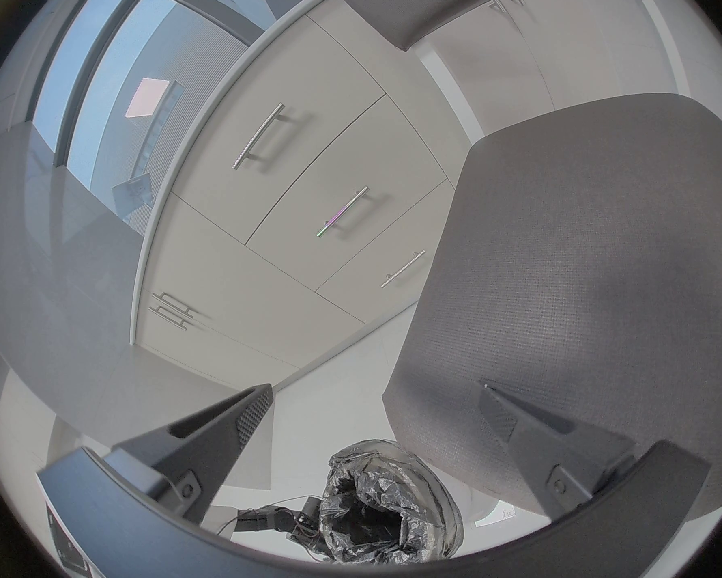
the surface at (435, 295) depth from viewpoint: 0.15 m
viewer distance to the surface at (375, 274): 0.57 m
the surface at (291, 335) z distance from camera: 0.70 m
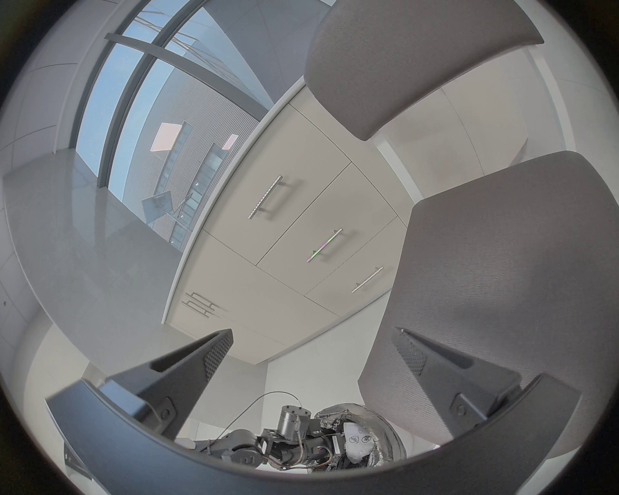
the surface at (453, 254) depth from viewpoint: 0.18 m
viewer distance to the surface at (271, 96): 0.68 m
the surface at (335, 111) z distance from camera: 0.24 m
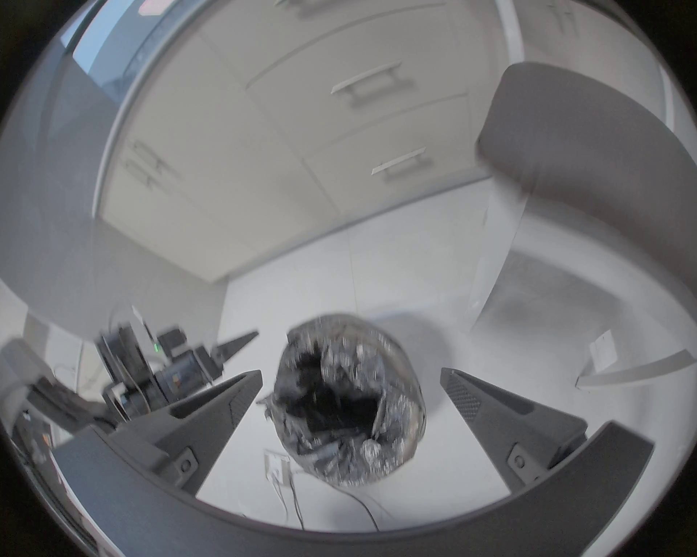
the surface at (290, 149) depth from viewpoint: 0.41 m
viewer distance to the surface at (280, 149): 0.40 m
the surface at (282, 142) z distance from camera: 0.38 m
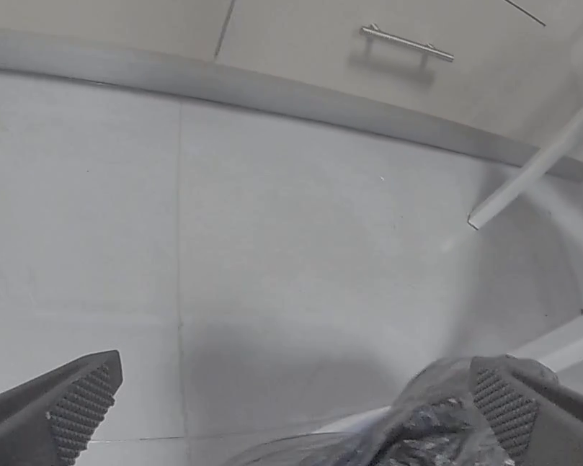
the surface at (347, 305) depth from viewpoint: 0.46 m
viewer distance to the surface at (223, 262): 0.43 m
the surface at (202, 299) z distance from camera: 0.39 m
